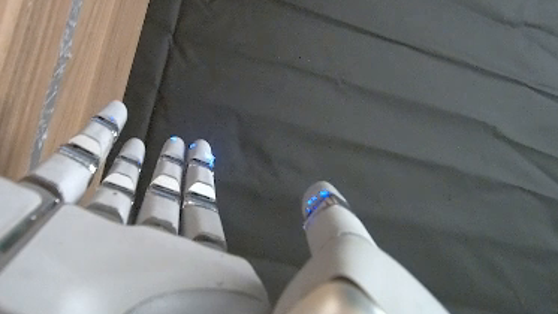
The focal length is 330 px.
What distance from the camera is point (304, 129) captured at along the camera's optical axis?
561 mm

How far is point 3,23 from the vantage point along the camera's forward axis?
14.9 centimetres

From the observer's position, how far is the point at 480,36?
653 mm

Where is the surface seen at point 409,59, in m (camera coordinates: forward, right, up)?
(0.615, 0.208, 0.153)

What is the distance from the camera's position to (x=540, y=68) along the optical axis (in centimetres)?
68.4

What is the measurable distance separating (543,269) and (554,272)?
0.067 ft

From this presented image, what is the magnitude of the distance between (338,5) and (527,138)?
1.275ft

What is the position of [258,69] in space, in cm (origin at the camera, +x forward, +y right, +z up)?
(54.0, -3.8, 13.1)

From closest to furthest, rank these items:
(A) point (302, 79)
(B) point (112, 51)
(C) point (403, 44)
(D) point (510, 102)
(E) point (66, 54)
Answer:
(E) point (66, 54), (B) point (112, 51), (A) point (302, 79), (C) point (403, 44), (D) point (510, 102)

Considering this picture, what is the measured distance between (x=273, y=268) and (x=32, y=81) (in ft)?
1.429

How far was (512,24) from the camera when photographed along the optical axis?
0.670m

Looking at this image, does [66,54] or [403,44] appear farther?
[403,44]

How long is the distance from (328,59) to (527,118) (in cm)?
36.2

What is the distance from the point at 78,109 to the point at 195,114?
226 mm

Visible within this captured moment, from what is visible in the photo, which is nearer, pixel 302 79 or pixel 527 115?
pixel 302 79

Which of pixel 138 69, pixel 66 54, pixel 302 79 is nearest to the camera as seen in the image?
pixel 66 54

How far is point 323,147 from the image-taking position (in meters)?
0.571

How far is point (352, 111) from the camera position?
1.919 feet

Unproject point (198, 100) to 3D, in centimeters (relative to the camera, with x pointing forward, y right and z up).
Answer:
(51.2, -13.0, 8.2)

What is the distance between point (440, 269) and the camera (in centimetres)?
62.8

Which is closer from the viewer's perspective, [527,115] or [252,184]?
[252,184]

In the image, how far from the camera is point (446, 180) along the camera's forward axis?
0.632 metres

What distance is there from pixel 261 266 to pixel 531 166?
0.494 metres
